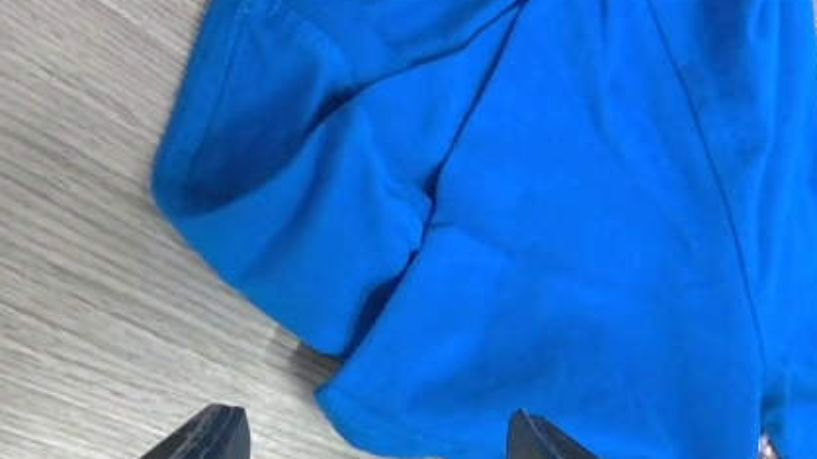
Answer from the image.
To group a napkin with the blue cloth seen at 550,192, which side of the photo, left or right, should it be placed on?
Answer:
Right
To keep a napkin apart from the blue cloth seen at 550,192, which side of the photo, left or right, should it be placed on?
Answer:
Left
